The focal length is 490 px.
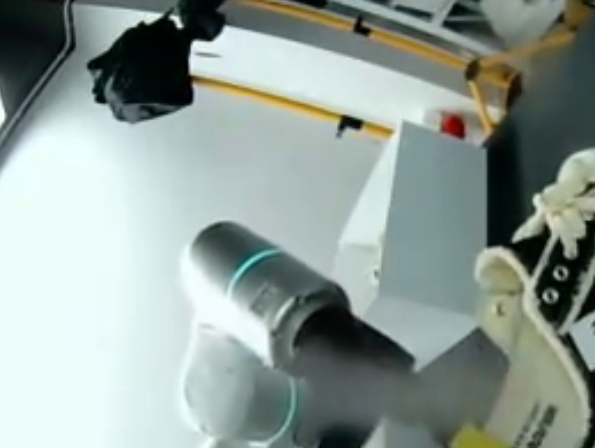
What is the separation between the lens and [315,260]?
197.7 centimetres

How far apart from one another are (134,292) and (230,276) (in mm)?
1491

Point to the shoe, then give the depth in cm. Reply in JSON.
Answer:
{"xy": [575, 329], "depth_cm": 26.6}

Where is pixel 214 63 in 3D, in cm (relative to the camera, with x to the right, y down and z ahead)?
(-48.6, -84.4, 247.8)

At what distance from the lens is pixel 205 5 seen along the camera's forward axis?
204.0 cm

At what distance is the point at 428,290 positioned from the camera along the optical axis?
1.802 ft

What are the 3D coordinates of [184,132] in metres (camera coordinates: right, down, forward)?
(-0.549, -0.433, 2.233)

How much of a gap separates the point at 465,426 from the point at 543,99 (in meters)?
0.452

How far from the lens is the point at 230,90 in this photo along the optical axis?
5.630 ft

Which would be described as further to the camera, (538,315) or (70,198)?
(70,198)

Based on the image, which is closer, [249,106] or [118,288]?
[118,288]

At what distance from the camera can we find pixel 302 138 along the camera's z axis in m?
2.282

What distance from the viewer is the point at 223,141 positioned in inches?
87.69

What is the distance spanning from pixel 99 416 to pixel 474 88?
2.053m

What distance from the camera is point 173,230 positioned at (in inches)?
77.61

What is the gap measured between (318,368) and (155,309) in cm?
155.0

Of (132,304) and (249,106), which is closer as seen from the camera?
(132,304)

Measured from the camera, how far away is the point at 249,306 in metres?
0.428
